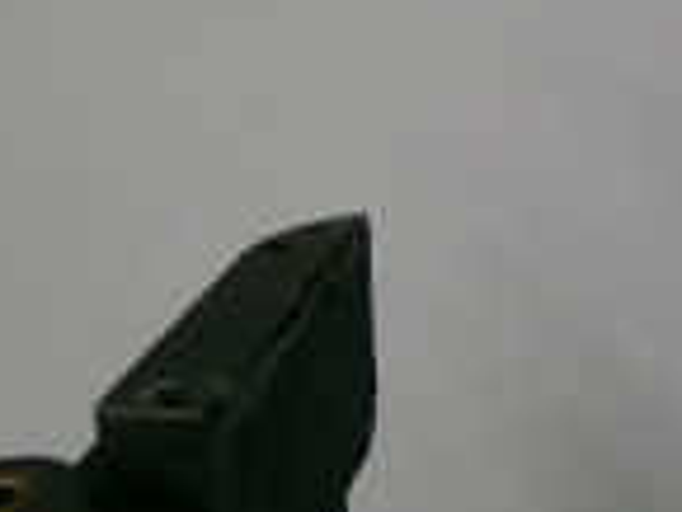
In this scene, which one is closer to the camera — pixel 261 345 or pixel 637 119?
pixel 261 345

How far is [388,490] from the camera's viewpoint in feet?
0.511

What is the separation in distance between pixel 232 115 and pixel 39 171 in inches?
1.63

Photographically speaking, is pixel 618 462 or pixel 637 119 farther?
pixel 637 119

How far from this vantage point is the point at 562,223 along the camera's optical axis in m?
0.171

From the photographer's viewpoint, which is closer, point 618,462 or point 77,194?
point 618,462

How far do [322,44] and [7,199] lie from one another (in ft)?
0.230

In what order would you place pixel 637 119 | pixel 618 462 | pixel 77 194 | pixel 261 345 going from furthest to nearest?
pixel 77 194, pixel 637 119, pixel 618 462, pixel 261 345

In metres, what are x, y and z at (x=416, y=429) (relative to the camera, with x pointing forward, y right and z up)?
(0.160, 0.012, -0.027)

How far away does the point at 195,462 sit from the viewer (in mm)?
72

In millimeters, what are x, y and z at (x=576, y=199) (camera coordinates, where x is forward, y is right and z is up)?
(173, 40, 10)

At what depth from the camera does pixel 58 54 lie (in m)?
0.252

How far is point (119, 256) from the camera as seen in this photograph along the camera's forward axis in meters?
0.206

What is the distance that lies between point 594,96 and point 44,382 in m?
0.109

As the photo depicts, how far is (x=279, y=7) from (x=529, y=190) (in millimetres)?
84

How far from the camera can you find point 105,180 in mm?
220

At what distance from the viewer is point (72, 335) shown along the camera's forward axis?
7.80 inches

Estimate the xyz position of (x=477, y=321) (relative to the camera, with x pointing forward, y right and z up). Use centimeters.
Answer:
(16.7, 2.2, -1.1)

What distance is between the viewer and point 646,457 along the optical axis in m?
0.142

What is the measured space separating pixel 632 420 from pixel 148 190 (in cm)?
11.0

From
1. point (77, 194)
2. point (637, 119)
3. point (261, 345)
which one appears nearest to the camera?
point (261, 345)

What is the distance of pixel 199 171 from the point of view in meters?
0.212

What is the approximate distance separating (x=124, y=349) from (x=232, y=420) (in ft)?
0.401
